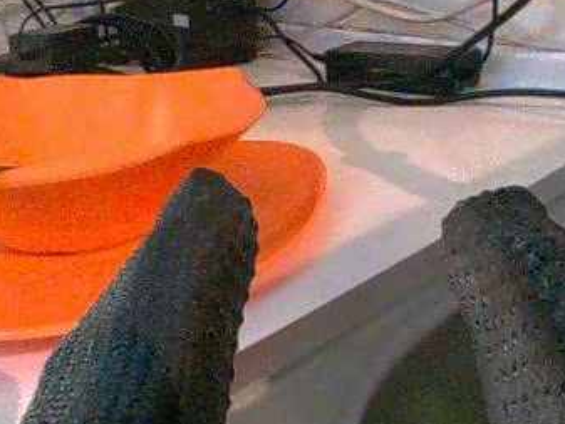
- From where this photo was taken, how far away is the point at 287,12?
A: 71.7 cm B: 41.8 cm
- A: 71.7 cm
- Not the pixel distance, the real one: how far is the point at 227,336 from the point at 562,27?
A: 89.5 cm B: 50.7 cm
- B: 50.7 cm
- Is the point at 562,27 at less than 20 cm from the camera?
A: Yes B: No
- B: No
- Pick the farther one: the point at 391,309 or the point at 166,106.
A: the point at 391,309 B: the point at 166,106
- B: the point at 166,106
